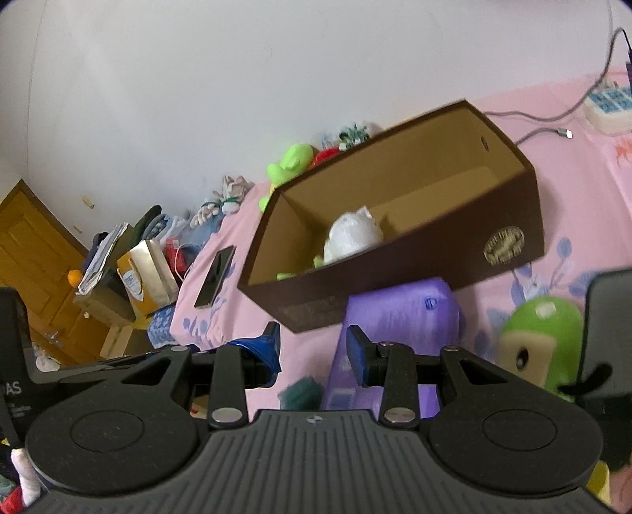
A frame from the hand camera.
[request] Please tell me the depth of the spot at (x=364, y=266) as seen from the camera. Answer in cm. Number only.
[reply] 24.8
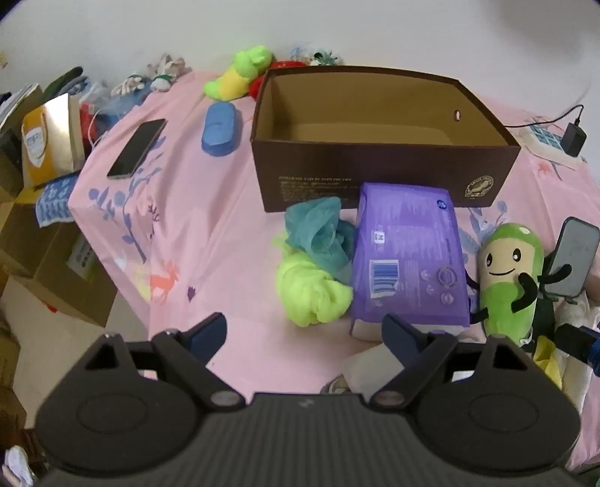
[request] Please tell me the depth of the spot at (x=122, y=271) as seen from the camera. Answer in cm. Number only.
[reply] 46.2
